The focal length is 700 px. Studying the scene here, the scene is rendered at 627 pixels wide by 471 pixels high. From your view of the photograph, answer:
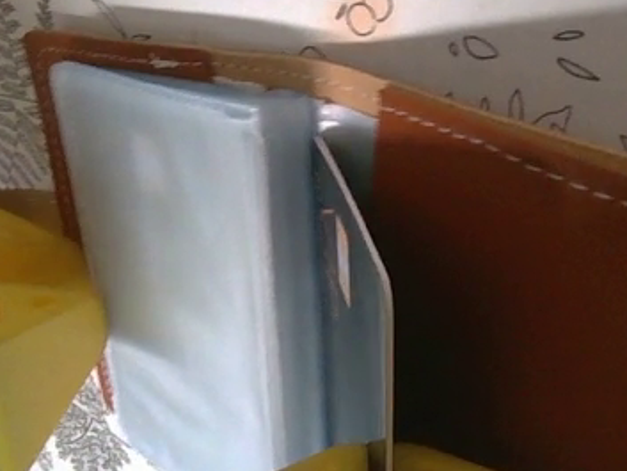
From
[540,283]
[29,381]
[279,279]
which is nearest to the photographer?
[540,283]

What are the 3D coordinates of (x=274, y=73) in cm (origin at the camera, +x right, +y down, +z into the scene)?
(-0.6, -2.7, 11.6)

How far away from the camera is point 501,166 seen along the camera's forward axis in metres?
0.087

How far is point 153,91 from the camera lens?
117mm

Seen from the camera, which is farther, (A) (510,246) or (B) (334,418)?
(B) (334,418)

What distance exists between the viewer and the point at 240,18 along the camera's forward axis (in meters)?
0.121

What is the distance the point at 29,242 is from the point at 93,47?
1.92 inches

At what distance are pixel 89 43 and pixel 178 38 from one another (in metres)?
0.025

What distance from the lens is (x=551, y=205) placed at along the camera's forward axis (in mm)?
83

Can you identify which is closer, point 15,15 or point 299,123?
point 299,123

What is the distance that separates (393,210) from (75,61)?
3.43 inches

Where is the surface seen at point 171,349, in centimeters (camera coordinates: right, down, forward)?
(-2.8, 2.2, 14.0)

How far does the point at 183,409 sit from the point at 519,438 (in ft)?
0.246

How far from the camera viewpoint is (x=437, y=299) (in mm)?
99

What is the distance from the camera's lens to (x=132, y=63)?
139 mm

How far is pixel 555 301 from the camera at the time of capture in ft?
0.283

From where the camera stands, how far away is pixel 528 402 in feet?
0.302

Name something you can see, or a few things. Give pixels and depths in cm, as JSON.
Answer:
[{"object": "thin pale card", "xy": [357, 320], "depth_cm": 10.1}]
